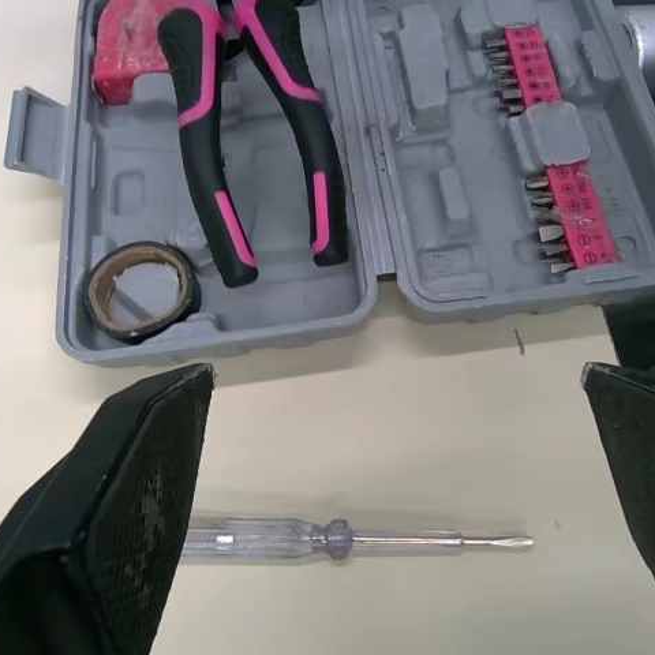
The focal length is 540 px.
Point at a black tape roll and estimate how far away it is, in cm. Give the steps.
Location: (138, 253)
Edge pixels: (91, 315), (190, 265)
Size in the image = sqrt((190 - 91)^2 + (315 - 265)^2) = 111 px
True size: about 4.1 cm
Distance from the camera = focal length * true size / size in the image = 540 * 4.1 / 111 = 19.9 cm
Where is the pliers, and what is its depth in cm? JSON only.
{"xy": [193, 33], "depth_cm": 17.9}
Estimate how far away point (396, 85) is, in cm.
24.5
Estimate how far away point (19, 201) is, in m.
0.24
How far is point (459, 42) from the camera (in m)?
0.26
